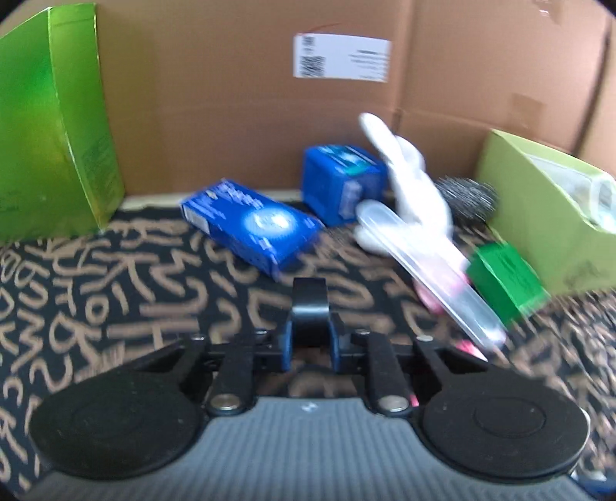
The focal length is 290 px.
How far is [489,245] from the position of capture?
0.810 feet

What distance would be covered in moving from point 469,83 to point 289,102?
0.605 feet

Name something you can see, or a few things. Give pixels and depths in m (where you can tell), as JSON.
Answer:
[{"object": "tall green box", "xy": [49, 127]}, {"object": "open light-green carton", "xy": [546, 223], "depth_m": 0.181}, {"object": "clear plastic lid", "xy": [431, 270]}, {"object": "cardboard wall", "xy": [231, 96], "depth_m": 0.216}, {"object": "small green box", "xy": [504, 277], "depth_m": 0.178}, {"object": "steel scourer", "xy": [470, 197], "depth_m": 0.250}]

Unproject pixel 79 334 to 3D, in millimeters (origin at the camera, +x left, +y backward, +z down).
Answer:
(158, -143, 57)

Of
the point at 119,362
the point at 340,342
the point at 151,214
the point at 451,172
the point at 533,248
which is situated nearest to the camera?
the point at 340,342

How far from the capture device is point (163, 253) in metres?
0.206

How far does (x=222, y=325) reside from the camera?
0.168 m

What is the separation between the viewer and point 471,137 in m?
0.266

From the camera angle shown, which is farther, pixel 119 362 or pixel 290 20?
pixel 290 20

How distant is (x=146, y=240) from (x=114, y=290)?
5.6 cm

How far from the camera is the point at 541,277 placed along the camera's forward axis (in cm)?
18.8

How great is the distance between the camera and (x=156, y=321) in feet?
0.534

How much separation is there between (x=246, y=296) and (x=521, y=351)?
205mm

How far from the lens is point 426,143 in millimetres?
269

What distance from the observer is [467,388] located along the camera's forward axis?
0.203ft

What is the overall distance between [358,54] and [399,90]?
5.3 cm

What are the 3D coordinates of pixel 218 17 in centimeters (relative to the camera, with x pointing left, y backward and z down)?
(7.3, -16.4, -18.6)

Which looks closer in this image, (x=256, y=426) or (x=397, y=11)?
(x=256, y=426)
